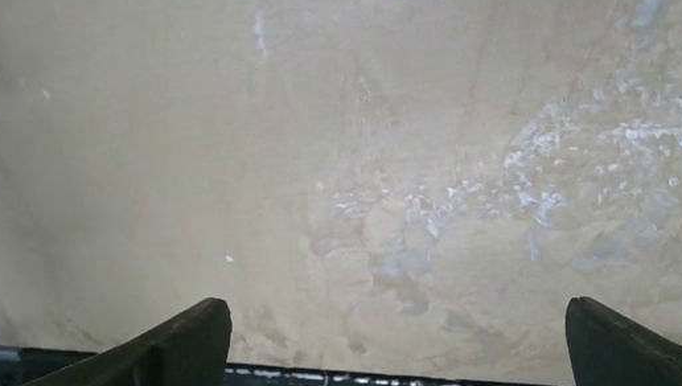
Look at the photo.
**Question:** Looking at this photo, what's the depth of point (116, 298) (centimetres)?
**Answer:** 49.6cm.

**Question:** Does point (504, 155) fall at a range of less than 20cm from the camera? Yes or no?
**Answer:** No.

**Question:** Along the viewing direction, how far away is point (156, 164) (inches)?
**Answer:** 15.7in.

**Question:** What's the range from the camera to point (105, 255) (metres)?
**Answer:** 0.475m.

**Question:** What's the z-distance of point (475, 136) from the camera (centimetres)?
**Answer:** 28.2cm.

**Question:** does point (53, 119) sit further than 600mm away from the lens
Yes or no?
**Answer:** No.

